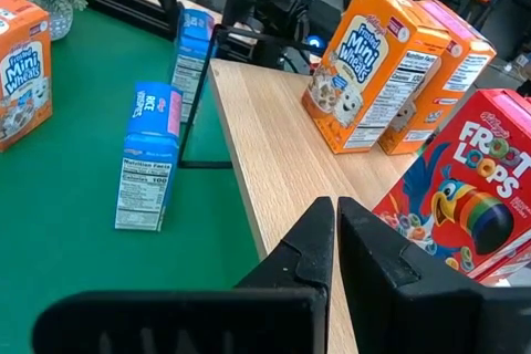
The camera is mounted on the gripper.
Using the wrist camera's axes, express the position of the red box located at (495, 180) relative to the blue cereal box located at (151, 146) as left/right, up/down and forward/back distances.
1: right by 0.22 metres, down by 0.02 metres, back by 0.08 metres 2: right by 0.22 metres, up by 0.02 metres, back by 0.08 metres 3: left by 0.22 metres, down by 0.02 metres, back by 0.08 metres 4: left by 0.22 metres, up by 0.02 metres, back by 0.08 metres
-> 1
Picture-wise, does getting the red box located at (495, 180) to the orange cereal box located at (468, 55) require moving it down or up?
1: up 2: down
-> 1
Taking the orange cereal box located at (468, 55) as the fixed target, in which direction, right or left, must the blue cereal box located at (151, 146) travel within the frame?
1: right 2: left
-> 1
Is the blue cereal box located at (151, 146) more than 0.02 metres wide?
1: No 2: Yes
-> 2
